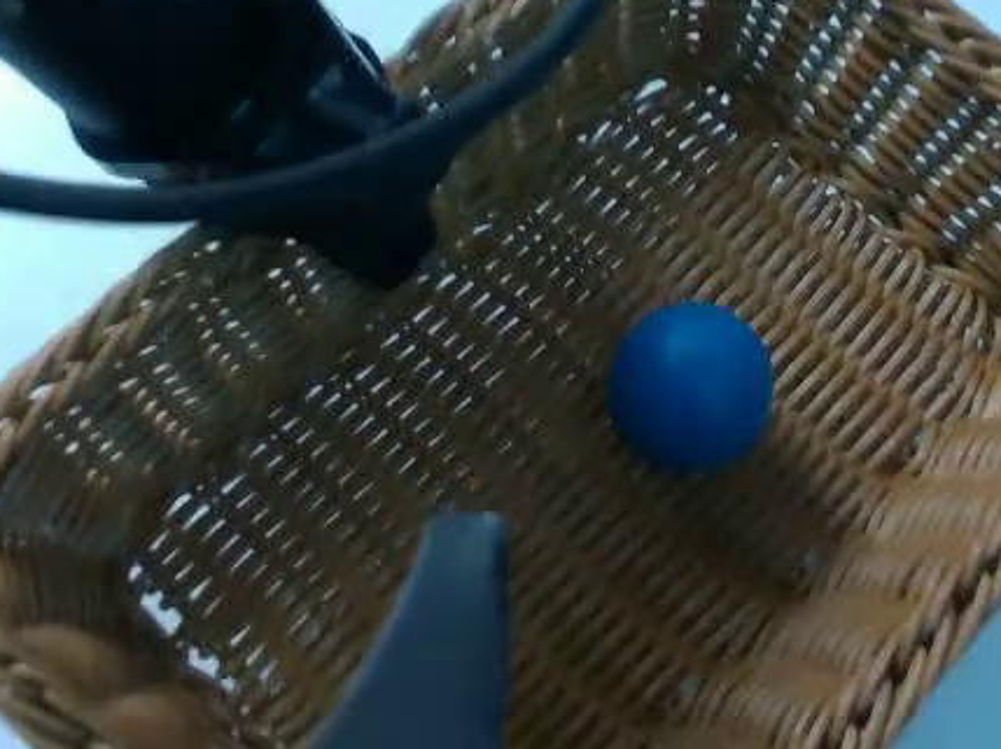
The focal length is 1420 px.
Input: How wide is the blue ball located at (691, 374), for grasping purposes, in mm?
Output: 47
